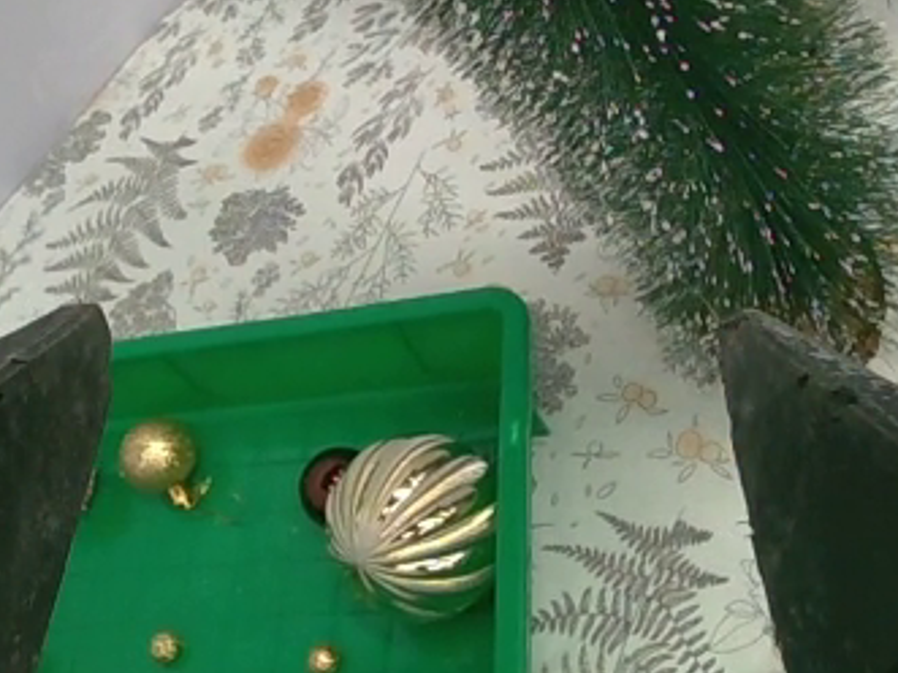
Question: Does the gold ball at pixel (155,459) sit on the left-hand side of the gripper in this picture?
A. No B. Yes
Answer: B.

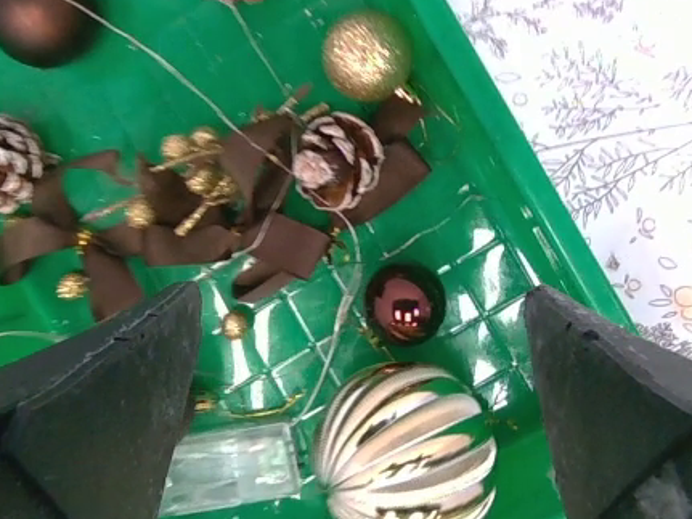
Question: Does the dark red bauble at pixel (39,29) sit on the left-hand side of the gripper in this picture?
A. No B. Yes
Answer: B.

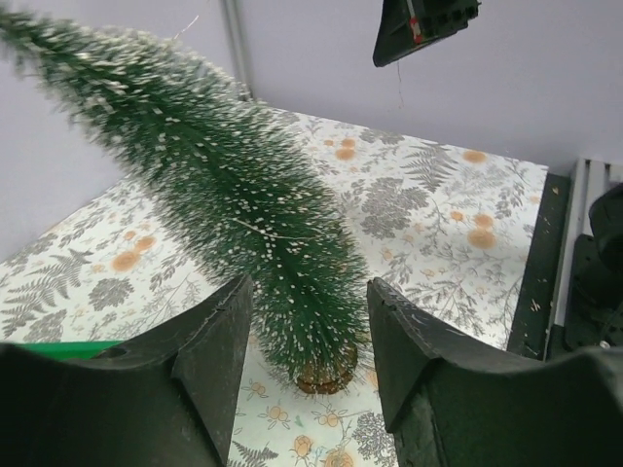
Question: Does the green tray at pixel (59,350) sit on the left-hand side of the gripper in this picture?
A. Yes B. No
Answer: A.

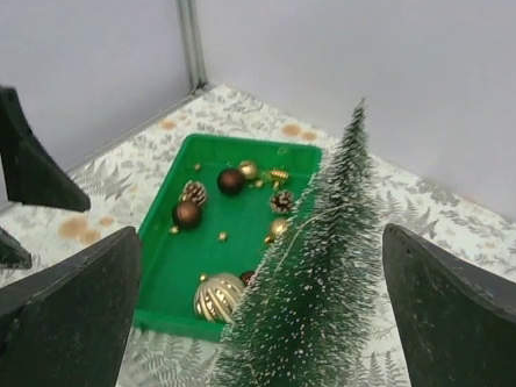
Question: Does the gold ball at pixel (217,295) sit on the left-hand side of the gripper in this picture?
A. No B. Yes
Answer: B.

